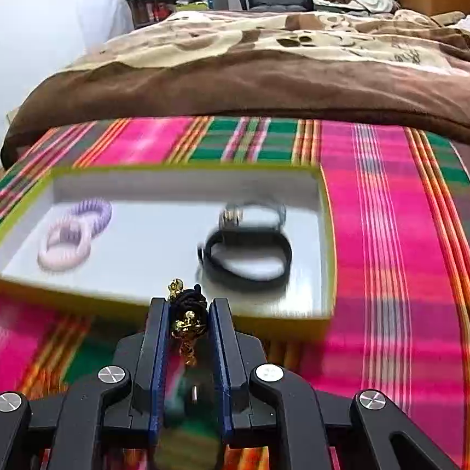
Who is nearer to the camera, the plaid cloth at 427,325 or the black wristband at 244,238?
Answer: the plaid cloth
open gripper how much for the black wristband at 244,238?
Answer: 67 mm
